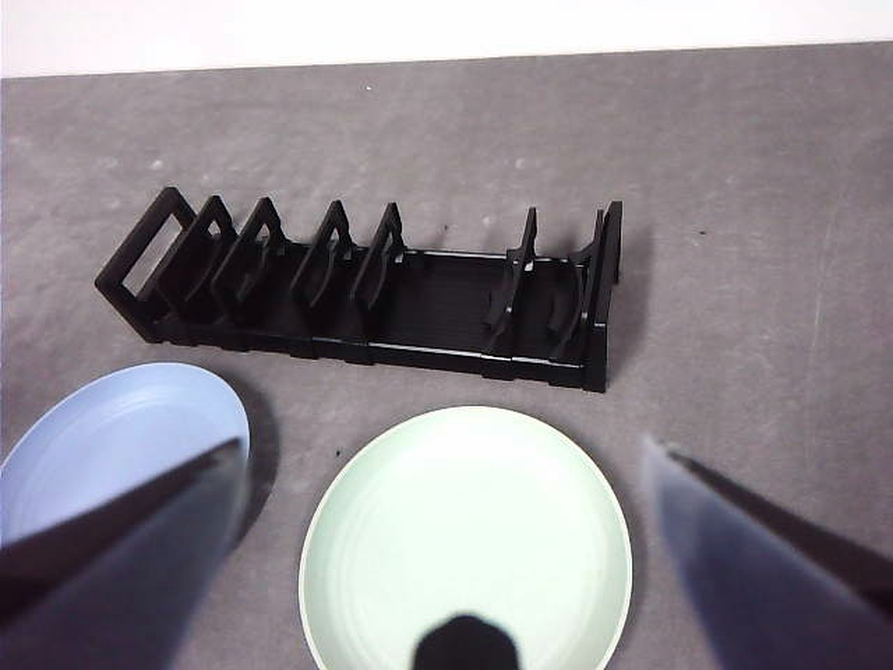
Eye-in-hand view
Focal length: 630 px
The way the black plate rack located at (512,314) must go, vertically in the frame, to land at the round shallow plate located at (472,510) is down.
The sideways direction that takes the gripper away from the black plate rack located at (512,314) is left.
In the image, the sideways direction toward the round shallow plate located at (472,510) for the gripper is right.
